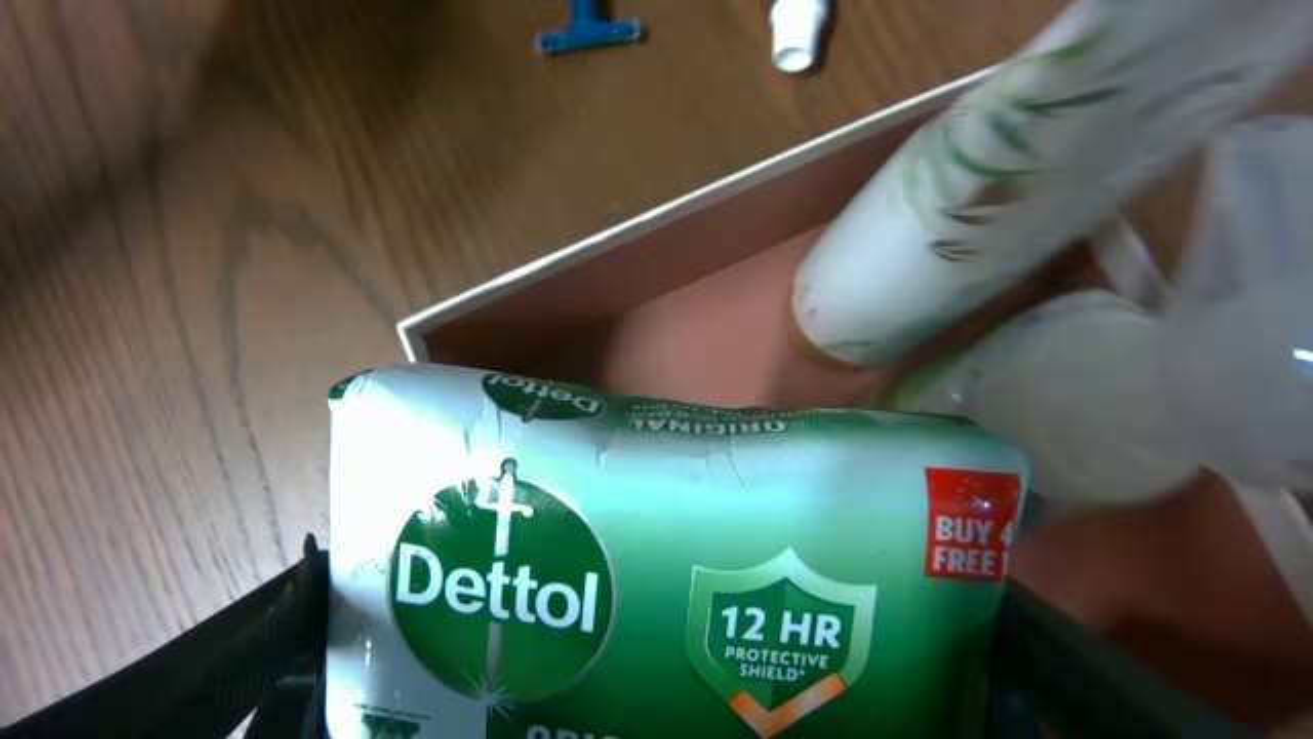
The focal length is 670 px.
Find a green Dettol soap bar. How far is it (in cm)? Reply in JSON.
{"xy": [637, 567], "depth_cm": 7.4}
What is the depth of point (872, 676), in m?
0.073
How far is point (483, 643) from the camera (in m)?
0.076
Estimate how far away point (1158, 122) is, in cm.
9.4
